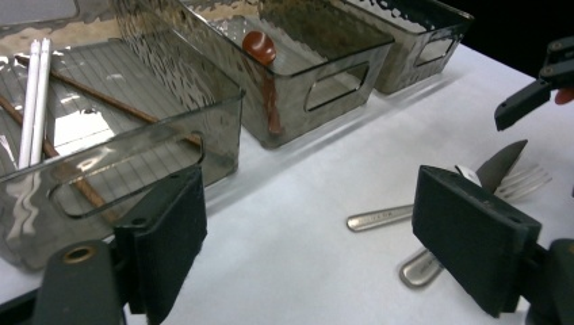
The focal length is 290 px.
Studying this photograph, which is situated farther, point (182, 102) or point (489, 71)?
point (489, 71)

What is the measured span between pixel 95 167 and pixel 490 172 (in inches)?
12.46

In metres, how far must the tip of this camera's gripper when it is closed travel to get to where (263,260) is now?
0.10

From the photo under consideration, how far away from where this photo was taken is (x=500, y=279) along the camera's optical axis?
0.07 m

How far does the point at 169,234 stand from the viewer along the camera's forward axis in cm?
7.2

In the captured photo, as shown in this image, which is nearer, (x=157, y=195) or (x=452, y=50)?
(x=157, y=195)

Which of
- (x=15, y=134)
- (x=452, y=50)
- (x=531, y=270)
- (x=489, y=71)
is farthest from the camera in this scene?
(x=489, y=71)

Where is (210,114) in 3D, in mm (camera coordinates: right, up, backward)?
(-46, 29, -179)

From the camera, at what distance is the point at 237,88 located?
7.65 inches

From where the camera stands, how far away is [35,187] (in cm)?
13.5

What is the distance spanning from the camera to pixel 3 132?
0.23 m

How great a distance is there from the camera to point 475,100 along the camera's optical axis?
38.6 centimetres

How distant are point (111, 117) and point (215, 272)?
0.573 ft

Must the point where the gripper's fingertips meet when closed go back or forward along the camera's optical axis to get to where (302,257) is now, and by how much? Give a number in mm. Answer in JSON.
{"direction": "forward", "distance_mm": 87}

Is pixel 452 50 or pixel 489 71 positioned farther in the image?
pixel 489 71

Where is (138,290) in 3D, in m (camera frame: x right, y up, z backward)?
(-0.034, -0.029, -0.066)

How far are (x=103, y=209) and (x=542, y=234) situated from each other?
1.096 ft

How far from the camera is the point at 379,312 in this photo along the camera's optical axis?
0.18 meters

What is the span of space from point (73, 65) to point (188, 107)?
0.471 ft

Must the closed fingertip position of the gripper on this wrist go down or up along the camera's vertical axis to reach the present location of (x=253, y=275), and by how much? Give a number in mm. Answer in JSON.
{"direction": "down", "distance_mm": 65}

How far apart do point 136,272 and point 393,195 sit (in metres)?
0.23

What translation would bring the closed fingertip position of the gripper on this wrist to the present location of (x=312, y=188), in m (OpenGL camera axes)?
(0.011, -0.014, -0.130)

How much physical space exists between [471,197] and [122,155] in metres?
0.16

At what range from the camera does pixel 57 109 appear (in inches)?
10.20

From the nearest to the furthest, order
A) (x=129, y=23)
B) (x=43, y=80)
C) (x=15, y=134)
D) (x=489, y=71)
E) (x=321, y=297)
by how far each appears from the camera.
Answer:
(x=321, y=297)
(x=15, y=134)
(x=43, y=80)
(x=129, y=23)
(x=489, y=71)

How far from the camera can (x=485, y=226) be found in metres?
0.07

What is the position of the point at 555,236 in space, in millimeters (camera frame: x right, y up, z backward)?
(229, -62, -248)
